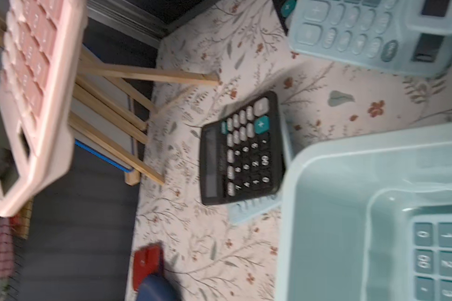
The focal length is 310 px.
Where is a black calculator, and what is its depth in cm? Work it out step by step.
Location: (241, 142)
Edge pixels: (237, 109), (244, 199)
Size in the image = √((244 - 237)² + (199 - 109)²) = 90 px
Physical size ≈ 12.0 cm
Depth = focal length × physical size / size in the image = 310 × 12.0 / 90 = 41.3 cm
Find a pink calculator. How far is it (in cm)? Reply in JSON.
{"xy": [22, 120], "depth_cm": 20.5}
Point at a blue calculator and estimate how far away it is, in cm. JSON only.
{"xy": [349, 16], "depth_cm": 30.7}
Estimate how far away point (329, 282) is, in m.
0.253
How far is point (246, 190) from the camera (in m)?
0.397
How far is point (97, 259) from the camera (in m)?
0.714
